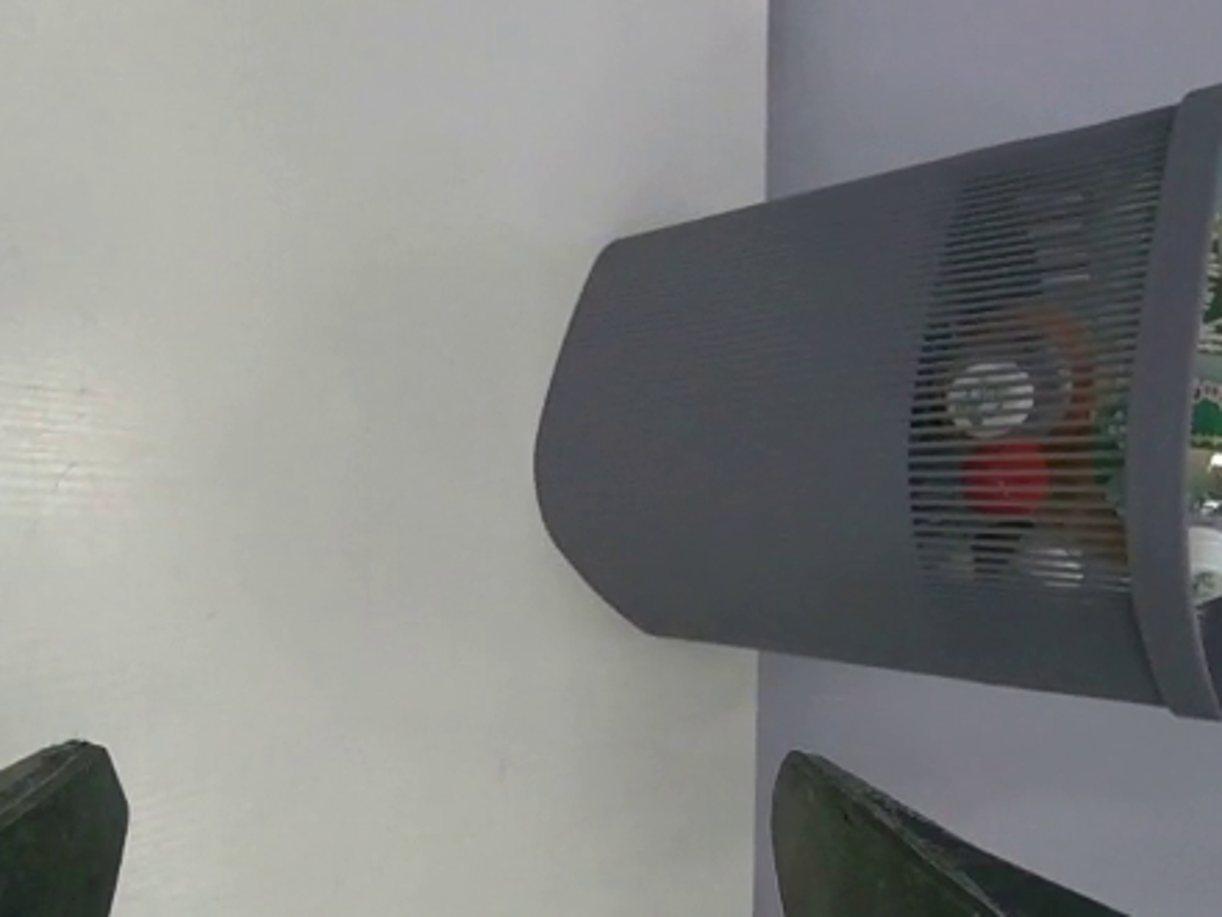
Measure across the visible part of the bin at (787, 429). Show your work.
True size ≈ 23.0 cm
Edges: (890, 668), (969, 155)
Size in the image = √((969 − 890)² + (668 − 155)²) = 519 px
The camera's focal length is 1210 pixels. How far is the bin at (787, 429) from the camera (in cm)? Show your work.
Depth = focal length × true size ÷ size in the image = 1210 × 23.0 ÷ 519 = 53.6 cm
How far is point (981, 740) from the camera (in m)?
0.796
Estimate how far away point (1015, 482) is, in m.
0.469
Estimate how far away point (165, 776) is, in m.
0.449
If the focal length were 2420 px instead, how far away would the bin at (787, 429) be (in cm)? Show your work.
Depth = focal length × true size ÷ size in the image = 2420 × 23.0 ÷ 519 = 107.2 cm
